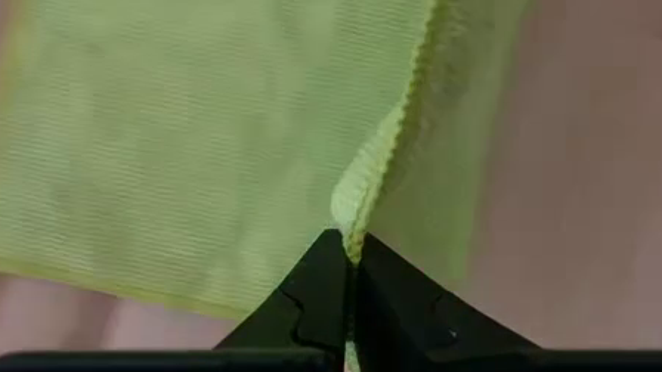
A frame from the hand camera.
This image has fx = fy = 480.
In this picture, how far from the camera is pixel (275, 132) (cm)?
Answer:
18.1 cm
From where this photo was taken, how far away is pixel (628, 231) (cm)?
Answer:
18.7 cm
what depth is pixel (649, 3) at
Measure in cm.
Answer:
18.4 cm
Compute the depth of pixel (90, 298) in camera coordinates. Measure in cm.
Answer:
18.2 cm
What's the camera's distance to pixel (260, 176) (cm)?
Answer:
18.2 cm
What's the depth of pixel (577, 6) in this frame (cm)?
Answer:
18.3 cm
